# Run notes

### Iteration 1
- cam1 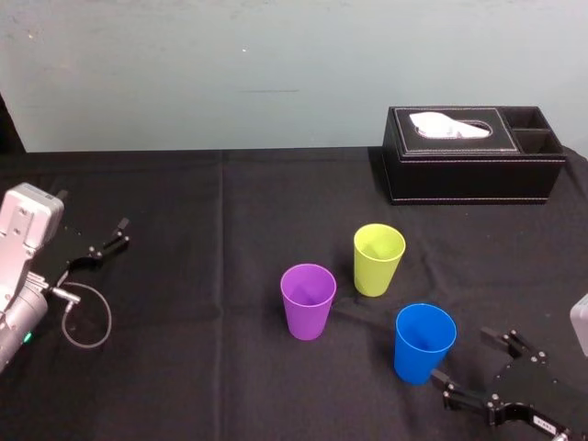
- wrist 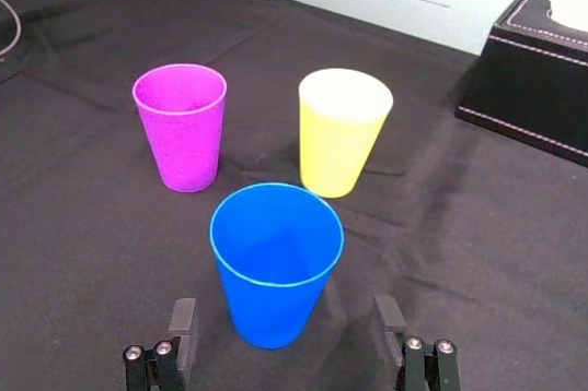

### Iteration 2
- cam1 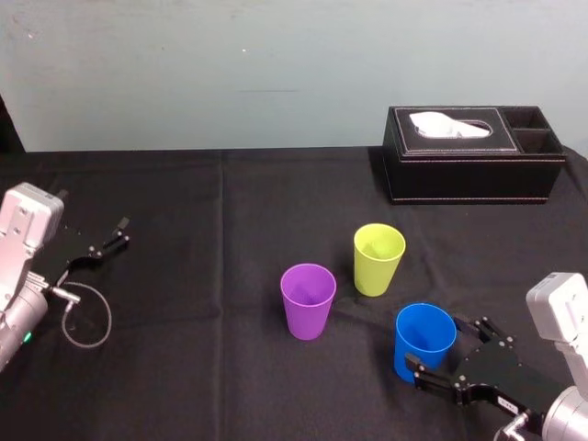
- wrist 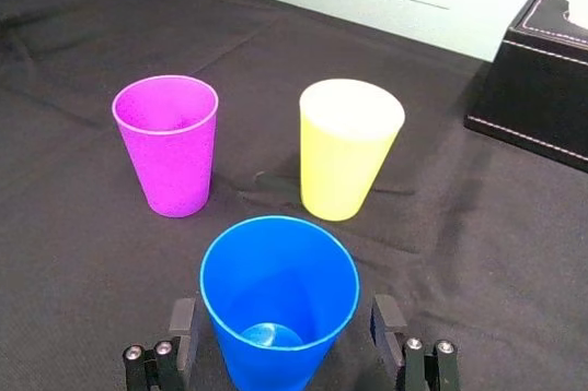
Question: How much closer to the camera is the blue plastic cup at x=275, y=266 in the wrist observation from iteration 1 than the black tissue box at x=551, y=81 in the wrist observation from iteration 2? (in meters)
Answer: 0.06

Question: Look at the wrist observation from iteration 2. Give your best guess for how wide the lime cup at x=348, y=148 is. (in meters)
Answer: 0.05

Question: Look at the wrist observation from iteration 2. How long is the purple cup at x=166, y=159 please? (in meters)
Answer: 0.10

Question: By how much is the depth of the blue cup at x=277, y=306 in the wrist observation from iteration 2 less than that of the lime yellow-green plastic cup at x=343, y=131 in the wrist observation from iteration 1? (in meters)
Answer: 0.04

